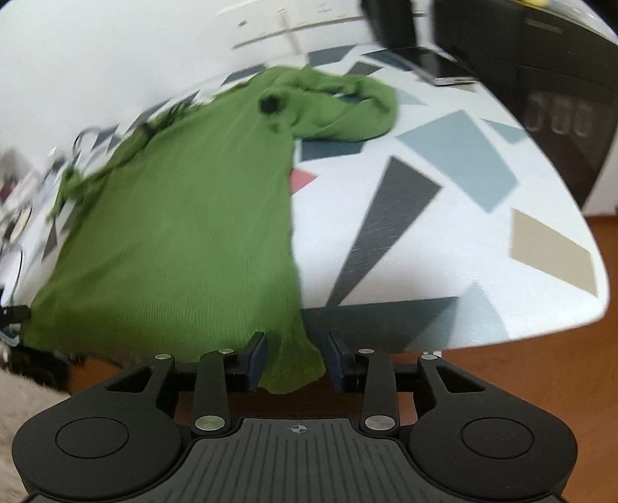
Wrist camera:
[request] Estimate depth: pixel (452, 69). In inches, please. Roughly is fine. Return JSON.
[reply] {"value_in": 12}
[request] Give me the range from the camera to pixel (379, 96). In inches, please. Roughly is fine. Return JSON.
[reply] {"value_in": 11}
[request] Less than 50 inches from the camera: is that where pixel (150, 96) is? Return JSON.
[reply] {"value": true}
[request] Camera distance of pixel (186, 189), in inches? Roughly is fine. Return JSON.
[reply] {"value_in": 12}
[request] Please estimate how far pixel (379, 96) lies from pixel (186, 189). In inches, please. Roughly is fine. Return JSON.
[reply] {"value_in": 10}
[request] Using depth, how far is pixel (374, 133) from pixel (278, 151), in inches? Roughly is fine. Return JSON.
[reply] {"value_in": 4}
[request] need distance pixel (452, 69) to pixel (247, 183)
In inches, please. Roughly is fine. Return JSON.
[reply] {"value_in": 14}
